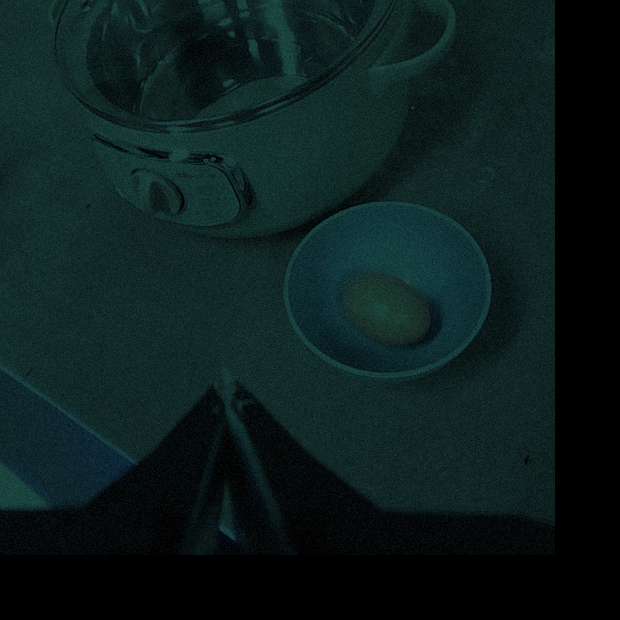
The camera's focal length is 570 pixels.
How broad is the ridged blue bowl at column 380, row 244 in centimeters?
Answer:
11.9
